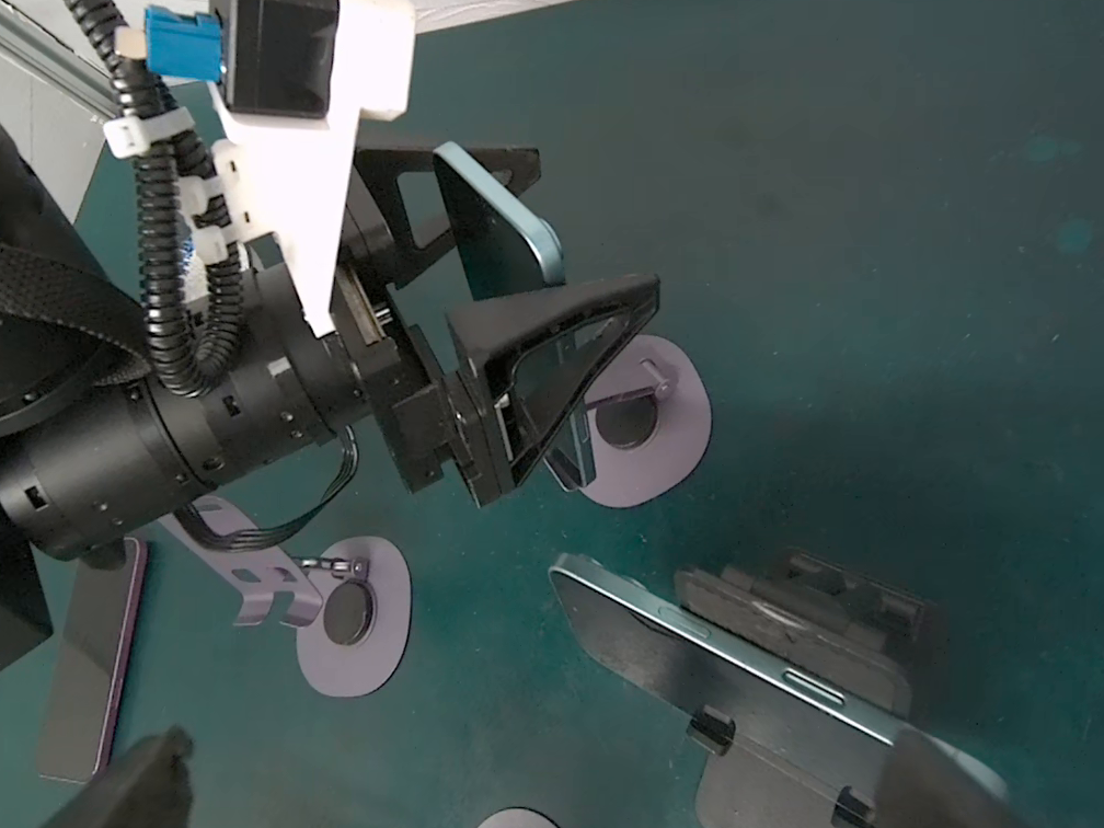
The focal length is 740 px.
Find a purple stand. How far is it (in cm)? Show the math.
Pixel: (665, 414)
Endpoints: (632, 506), (663, 337)
Apparent size = √((663 - 632)² + (506 - 337)²) = 172 px
Actual size ≈ 8.5 cm
Depth = focal length × actual size / apparent size = 740 × 8.5 / 172 = 36.6 cm
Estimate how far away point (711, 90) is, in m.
0.434
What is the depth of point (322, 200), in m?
0.183
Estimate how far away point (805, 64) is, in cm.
41.0
